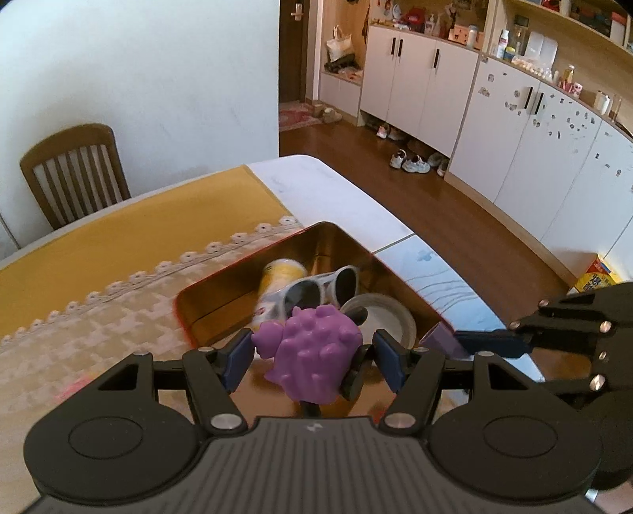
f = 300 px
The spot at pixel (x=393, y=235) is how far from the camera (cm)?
approximately 39.5 centimeters
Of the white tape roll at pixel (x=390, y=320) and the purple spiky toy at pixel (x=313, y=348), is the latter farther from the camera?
no
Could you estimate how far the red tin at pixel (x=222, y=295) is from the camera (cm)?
approximately 27.7 centimeters
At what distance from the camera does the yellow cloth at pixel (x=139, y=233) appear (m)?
approximately 0.365 meters
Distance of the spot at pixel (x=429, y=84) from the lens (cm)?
approximately 161.1 centimeters
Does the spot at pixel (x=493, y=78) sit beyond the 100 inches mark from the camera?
no
